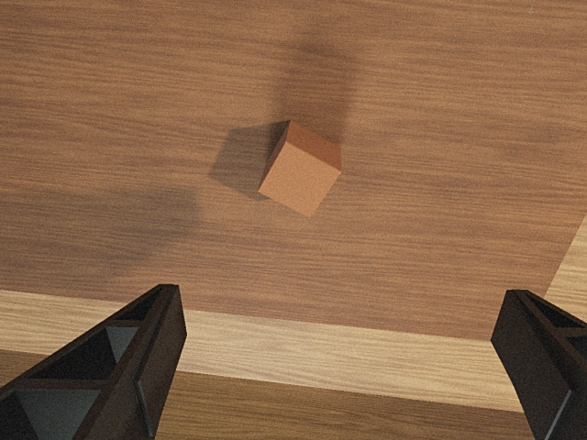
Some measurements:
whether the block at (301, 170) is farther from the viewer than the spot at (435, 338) No
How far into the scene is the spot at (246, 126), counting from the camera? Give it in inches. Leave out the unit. 7.5
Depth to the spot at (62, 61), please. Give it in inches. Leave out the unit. 7.2
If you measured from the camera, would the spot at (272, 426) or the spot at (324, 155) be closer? spot at (324, 155)
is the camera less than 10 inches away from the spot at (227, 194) Yes
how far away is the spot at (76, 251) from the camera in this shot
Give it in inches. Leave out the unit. 9.3
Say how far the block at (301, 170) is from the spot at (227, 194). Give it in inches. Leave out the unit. 2.1
